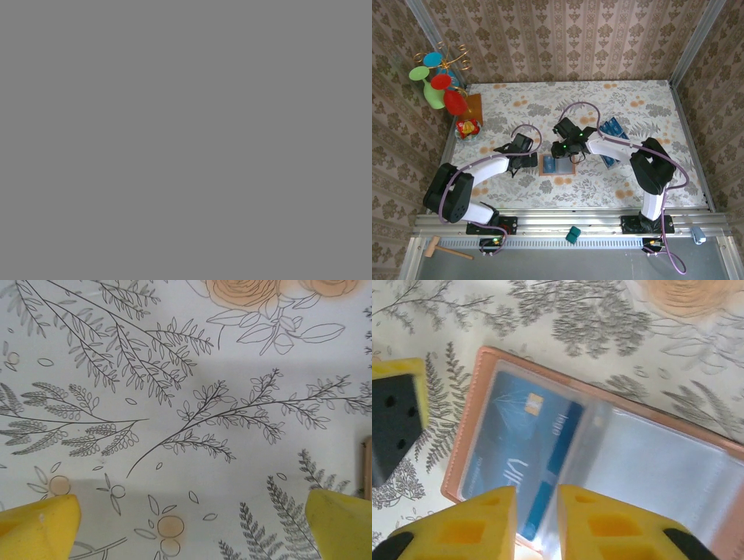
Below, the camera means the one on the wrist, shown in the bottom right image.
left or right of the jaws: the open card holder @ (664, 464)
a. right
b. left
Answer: a
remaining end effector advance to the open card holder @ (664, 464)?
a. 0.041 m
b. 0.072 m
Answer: a
